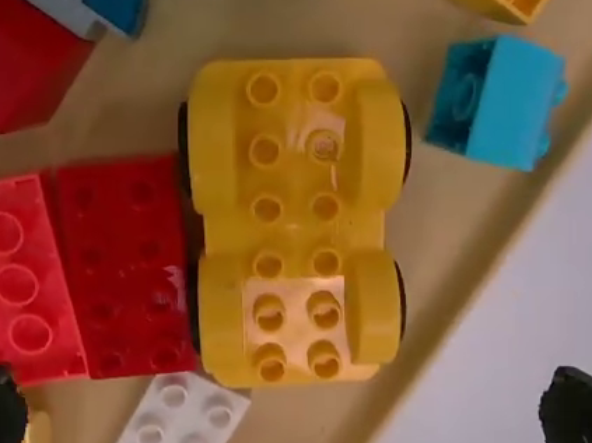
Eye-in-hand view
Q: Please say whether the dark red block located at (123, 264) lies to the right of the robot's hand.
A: no
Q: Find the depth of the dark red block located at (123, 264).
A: 6.1 in
